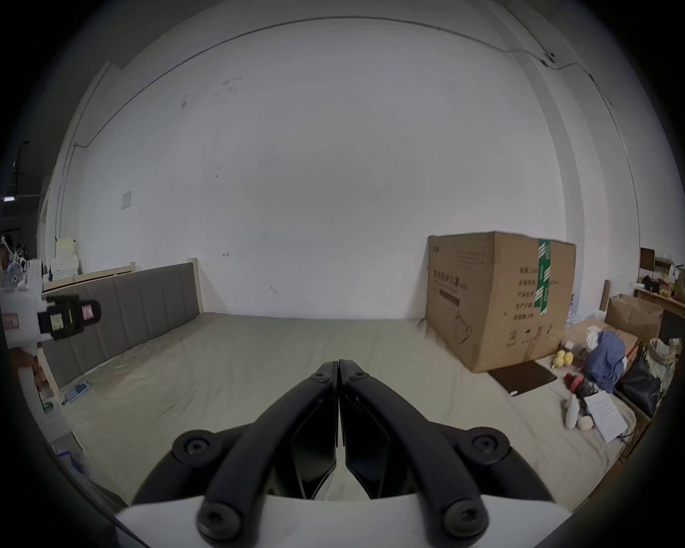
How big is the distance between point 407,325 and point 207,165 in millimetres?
1670

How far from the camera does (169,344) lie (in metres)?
0.70

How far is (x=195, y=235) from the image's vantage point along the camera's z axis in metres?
1.16

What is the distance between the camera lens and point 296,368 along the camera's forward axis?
26.22 inches

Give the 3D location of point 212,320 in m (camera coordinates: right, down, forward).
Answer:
(-0.810, 0.289, 1.084)

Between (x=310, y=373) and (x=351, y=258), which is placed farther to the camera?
(x=351, y=258)

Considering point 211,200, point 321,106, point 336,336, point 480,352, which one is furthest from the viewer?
point 211,200

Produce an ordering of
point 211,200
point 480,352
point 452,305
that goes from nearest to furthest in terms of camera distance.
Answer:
point 480,352 < point 452,305 < point 211,200

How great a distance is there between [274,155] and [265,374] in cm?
118.5

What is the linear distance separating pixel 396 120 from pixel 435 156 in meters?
0.33

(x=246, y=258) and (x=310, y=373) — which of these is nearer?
(x=310, y=373)

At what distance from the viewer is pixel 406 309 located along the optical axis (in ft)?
3.87

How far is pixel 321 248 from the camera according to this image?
3.764 ft

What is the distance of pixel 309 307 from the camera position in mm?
1199

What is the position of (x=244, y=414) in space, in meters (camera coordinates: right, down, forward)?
(-0.261, 0.373, 0.414)

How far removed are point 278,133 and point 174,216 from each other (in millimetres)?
975

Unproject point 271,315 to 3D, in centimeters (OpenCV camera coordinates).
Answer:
(-45.2, 26.8, 123.0)

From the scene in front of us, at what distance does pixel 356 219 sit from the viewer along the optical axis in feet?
3.66

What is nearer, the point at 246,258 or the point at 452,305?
the point at 452,305

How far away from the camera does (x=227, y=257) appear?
117.7 cm

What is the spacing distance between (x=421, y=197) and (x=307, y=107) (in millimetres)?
936

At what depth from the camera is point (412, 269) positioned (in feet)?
3.75

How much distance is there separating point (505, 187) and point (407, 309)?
1.10 m
